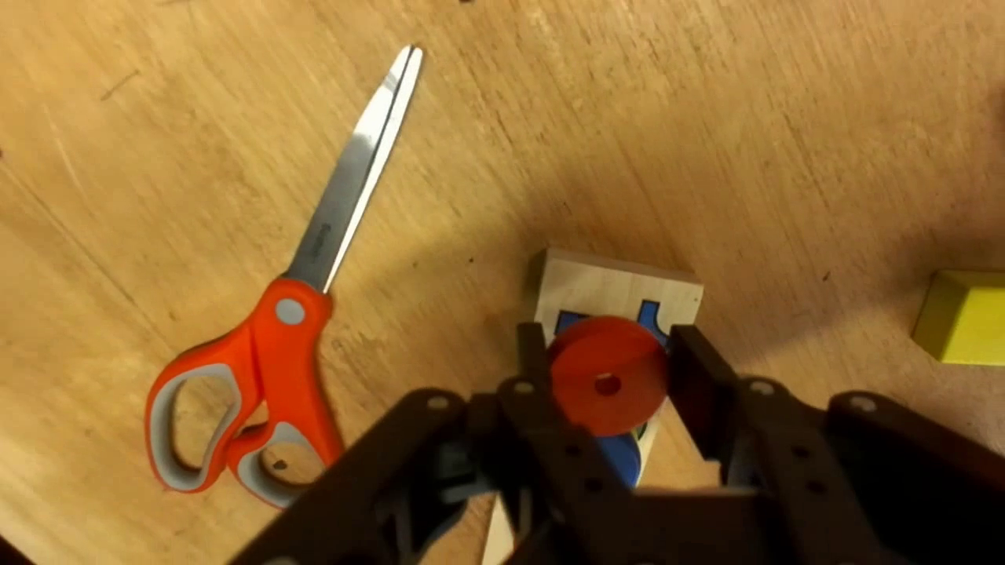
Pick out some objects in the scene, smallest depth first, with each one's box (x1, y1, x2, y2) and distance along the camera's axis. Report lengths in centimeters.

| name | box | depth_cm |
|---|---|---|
| yellow block | [913, 270, 1005, 366] | 18.6 |
| wooden block | [482, 249, 704, 565] | 18.8 |
| orange scissors | [145, 46, 422, 508] | 21.2 |

